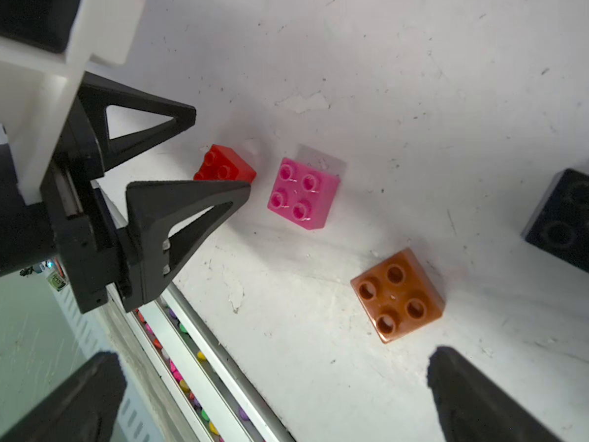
Operator: Which side of the orange-brown brick located at <399, 297>, right or left from the camera's view, is nearer to the pink brick located at <304, 188> for a hand to reach in?
A. right B. left
Robot: B. left
Operator: Which direction word would guide someone correctly about where the pink brick located at <304, 188> is relative to the orange-brown brick located at <399, 297>, left or right?
A. right B. left
Robot: B. left
